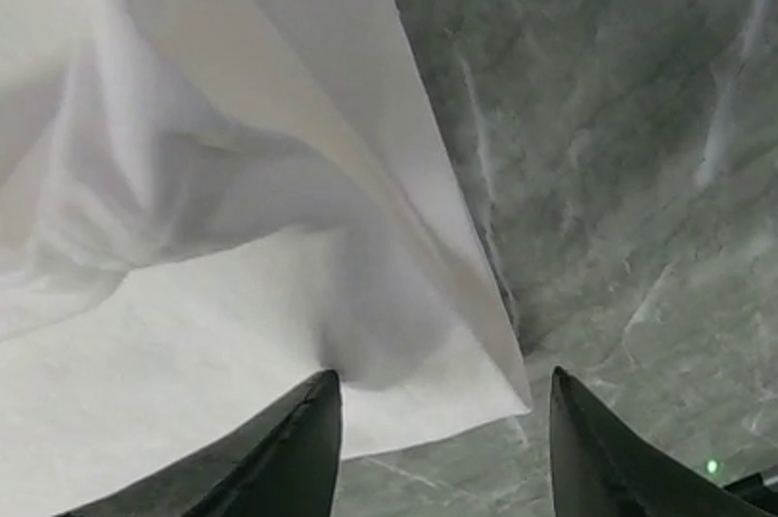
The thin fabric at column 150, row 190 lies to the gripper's left.
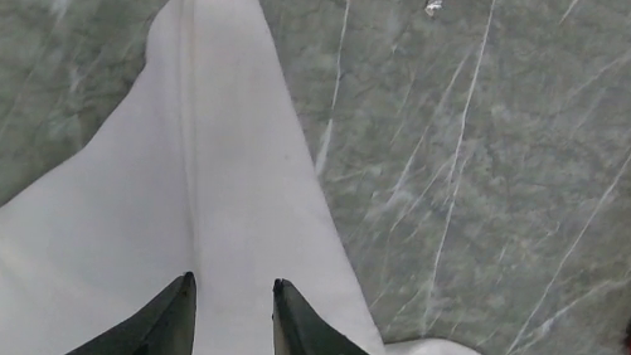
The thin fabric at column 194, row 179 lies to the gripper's left.
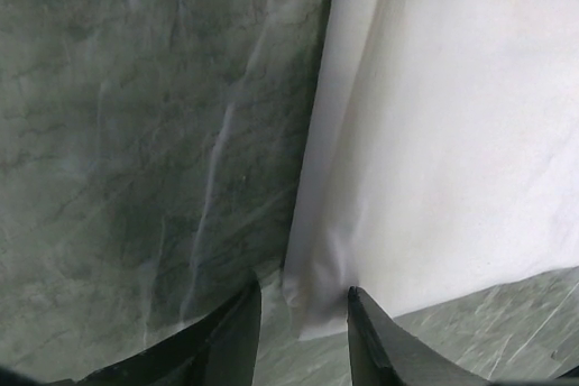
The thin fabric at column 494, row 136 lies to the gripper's right.
